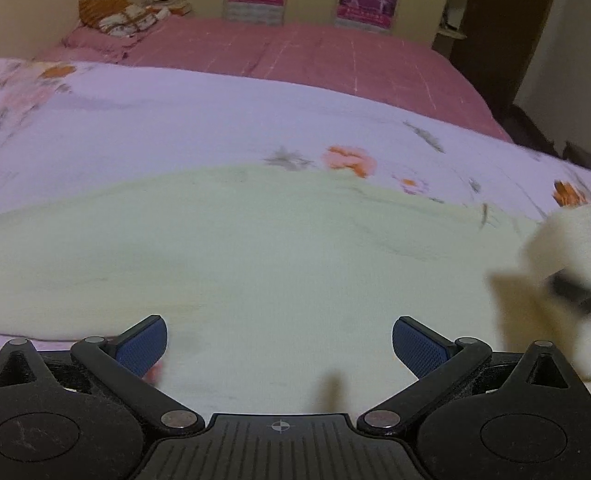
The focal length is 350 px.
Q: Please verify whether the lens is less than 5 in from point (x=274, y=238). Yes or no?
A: no
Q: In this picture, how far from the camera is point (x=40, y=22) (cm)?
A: Point (x=40, y=22) sits about 95 cm away.
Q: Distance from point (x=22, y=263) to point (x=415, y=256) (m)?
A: I get 0.29 m.
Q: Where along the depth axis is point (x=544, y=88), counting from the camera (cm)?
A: Somewhere near 240 cm.
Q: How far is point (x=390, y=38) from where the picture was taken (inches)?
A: It's about 67 in away.
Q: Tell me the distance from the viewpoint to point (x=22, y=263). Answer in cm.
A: Approximately 19 cm.
